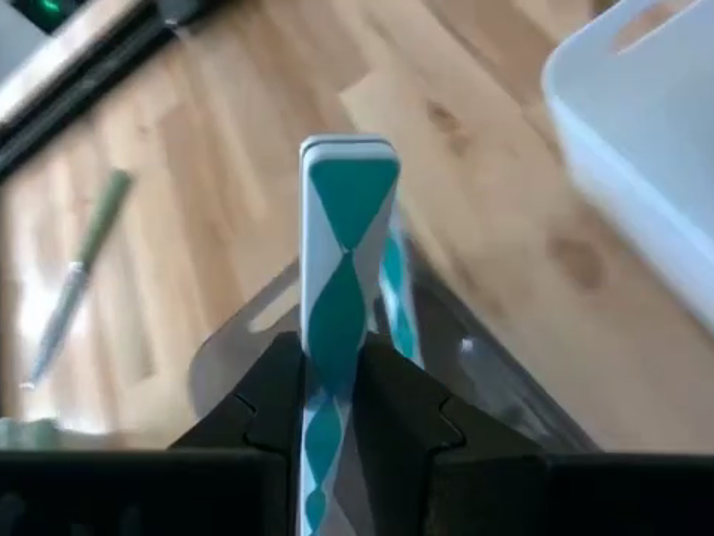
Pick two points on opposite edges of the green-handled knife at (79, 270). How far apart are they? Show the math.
Real size ≈ 22.0 cm
Opposite edges: (30, 389), (122, 171)
Apparent size = sqrt((122 - 30)^2 + (389 - 171)^2) = 237 px
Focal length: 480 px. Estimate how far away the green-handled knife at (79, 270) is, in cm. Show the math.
Depth = focal length * real size / apparent size = 480 * 22.0 / 237 = 44.6 cm
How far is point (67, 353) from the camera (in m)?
0.429
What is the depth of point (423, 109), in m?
0.328
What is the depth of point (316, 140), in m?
0.075
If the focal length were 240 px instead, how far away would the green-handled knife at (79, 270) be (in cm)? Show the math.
Depth = focal length * real size / apparent size = 240 * 22.0 / 237 = 22.3 cm
